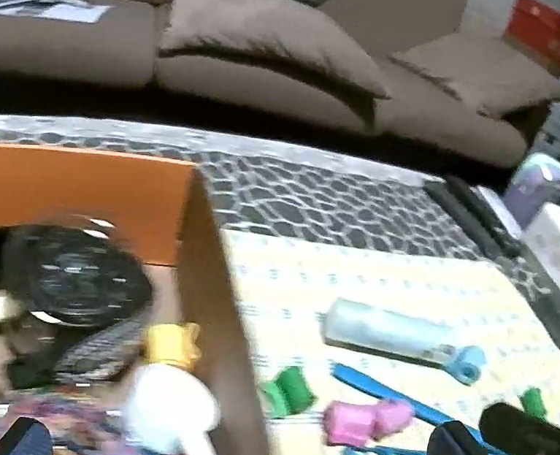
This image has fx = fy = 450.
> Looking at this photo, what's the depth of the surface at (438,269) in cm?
49.2
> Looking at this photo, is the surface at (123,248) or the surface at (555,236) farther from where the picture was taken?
surface at (555,236)
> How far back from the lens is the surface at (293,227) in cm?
46.1
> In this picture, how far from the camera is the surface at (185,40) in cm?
88.7
